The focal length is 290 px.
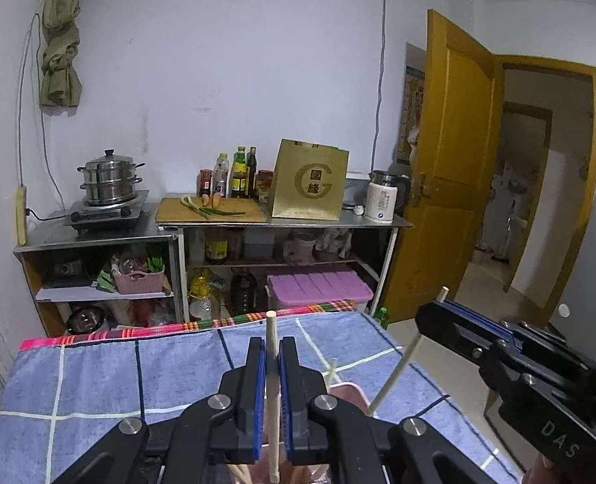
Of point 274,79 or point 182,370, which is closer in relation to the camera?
point 182,370

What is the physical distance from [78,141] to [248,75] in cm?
94.3

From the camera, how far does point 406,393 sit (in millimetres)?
431

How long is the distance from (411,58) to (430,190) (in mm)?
930

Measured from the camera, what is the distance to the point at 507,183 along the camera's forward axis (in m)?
3.064

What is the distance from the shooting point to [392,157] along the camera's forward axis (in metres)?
1.752

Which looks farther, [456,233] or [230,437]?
[456,233]

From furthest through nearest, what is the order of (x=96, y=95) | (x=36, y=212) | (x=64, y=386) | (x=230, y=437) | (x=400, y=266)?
(x=400, y=266) > (x=96, y=95) > (x=36, y=212) > (x=64, y=386) > (x=230, y=437)

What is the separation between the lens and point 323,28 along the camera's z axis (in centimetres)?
129.6

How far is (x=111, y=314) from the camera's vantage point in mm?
1195

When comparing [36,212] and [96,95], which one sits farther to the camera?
[96,95]

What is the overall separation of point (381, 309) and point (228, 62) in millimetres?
1546

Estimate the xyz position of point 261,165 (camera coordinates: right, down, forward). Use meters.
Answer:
(-0.191, -0.414, 1.501)

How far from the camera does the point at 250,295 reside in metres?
1.617

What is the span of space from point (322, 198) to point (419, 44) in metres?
1.415

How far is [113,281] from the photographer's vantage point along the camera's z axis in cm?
102.9

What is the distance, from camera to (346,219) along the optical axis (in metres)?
1.315

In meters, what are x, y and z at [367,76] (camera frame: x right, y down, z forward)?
(0.432, -0.998, 1.485)

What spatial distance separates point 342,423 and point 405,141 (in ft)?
6.351

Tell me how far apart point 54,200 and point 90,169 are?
45.5cm

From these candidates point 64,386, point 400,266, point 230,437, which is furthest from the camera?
point 400,266

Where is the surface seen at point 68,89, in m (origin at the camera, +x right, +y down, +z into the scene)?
(-1.079, -0.796, 0.914)

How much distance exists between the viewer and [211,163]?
1409 millimetres
